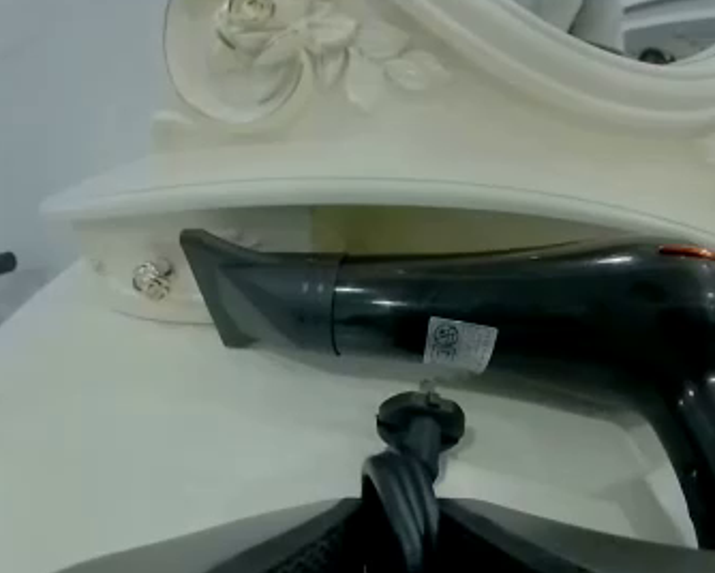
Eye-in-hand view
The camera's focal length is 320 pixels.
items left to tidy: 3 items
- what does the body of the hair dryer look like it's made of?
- it looks like it's made of shiny black plastic.
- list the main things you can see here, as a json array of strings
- ["hair dryer", "black cord", "white vanity table", "drawer knob", "mirror", "carved flower decoration"]
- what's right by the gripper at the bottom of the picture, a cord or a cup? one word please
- cord
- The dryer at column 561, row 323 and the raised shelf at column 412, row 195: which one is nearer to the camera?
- the dryer
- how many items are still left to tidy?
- 3 items left
